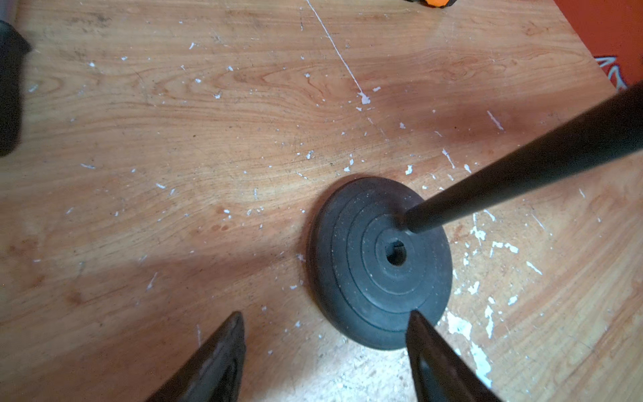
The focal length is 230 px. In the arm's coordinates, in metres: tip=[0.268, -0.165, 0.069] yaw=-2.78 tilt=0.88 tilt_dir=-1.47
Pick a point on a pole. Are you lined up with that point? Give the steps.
Pole: at (522, 171)
Where the gripper would land if lowered straight down: (299, 311)
Offset right in the picture ≈ 0.057 m
Offset up in the picture ≈ 0.049 m
Picture right, in the arm's axes = (cos(yaw), sin(yaw)) = (cos(-2.78), sin(-2.78)) = (-0.935, -0.354)
Picture up, in the arm's axes = (-sin(yaw), cos(yaw)) = (0.354, -0.935)
Move = offset right * picture right + offset up * picture up = 0.057 * (-0.935, -0.354) + 0.049 * (0.354, -0.935) = (-0.036, -0.066) m
New position = tip + move = (0.268, -0.165) + (-0.036, -0.066) = (0.232, -0.231) m
Length of the move = sqrt((-0.036)^2 + (-0.066)^2) = 0.075 m
Lined up (within 0.02 m)? 0.075 >= 0.02, so no
